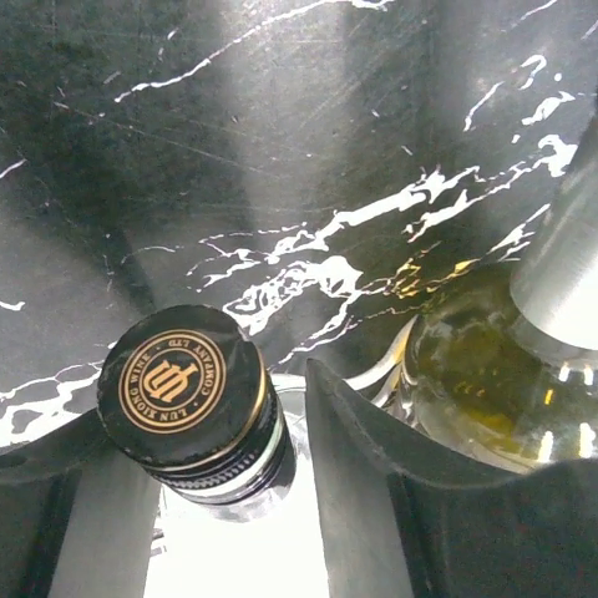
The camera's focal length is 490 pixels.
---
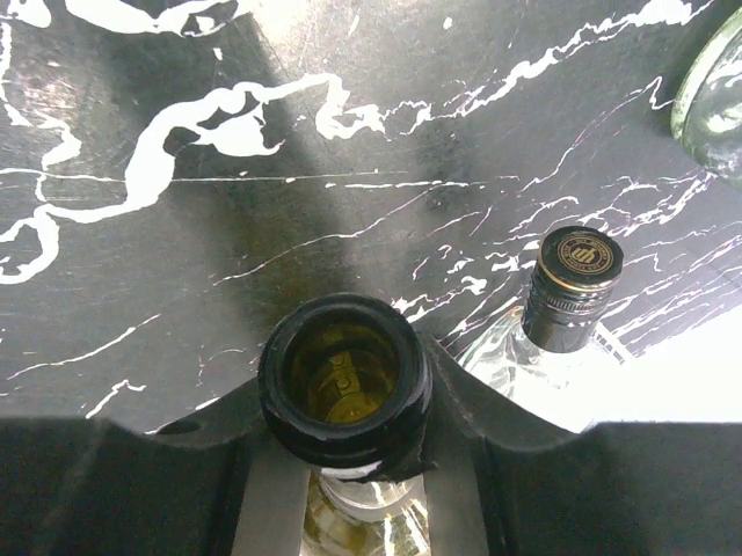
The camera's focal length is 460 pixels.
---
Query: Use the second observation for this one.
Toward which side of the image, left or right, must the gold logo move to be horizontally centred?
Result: left
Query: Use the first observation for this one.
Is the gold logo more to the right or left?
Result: left
